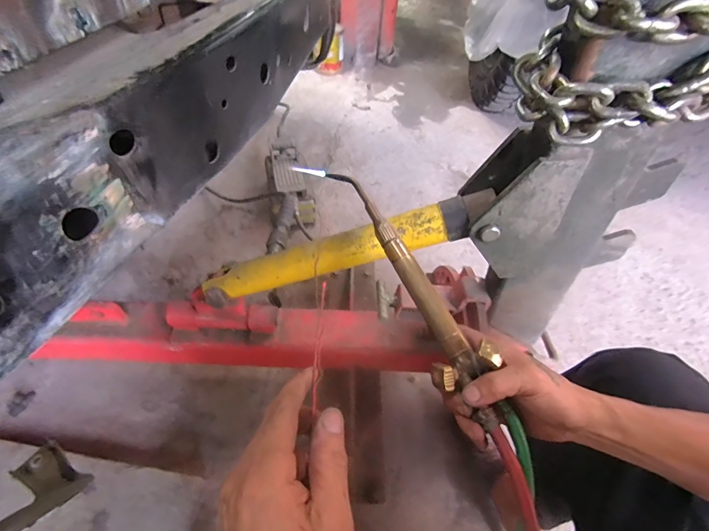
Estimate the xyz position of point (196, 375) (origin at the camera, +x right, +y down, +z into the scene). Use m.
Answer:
(-0.372, 0.257, 0.815)

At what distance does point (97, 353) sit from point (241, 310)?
12.11 inches

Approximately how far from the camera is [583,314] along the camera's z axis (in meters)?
1.02

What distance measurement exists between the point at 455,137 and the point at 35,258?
1.56 meters

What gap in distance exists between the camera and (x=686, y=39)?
11.13 inches

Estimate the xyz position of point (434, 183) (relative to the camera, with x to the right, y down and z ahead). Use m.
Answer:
(0.297, -0.309, 1.308)

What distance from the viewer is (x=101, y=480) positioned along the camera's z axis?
0.66 metres

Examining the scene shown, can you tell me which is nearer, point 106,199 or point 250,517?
point 250,517

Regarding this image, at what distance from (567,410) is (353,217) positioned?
0.93 meters

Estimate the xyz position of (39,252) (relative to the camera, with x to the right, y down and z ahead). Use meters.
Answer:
(-0.193, -0.008, 0.209)

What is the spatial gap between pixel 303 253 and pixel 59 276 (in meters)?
0.33

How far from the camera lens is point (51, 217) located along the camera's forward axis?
0.21m

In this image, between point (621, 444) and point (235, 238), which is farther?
point (235, 238)

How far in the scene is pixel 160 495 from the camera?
640mm

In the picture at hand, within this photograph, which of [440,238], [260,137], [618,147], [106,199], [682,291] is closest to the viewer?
[106,199]

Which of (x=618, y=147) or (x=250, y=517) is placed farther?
(x=618, y=147)

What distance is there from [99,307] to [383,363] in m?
0.55

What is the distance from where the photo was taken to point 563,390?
31.5 cm

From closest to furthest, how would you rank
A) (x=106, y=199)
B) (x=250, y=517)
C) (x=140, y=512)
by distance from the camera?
(x=250, y=517) < (x=106, y=199) < (x=140, y=512)

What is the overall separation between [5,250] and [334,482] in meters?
0.23

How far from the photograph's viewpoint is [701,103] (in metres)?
0.32

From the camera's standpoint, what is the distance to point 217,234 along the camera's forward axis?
1087 mm

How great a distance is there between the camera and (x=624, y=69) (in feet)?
1.04
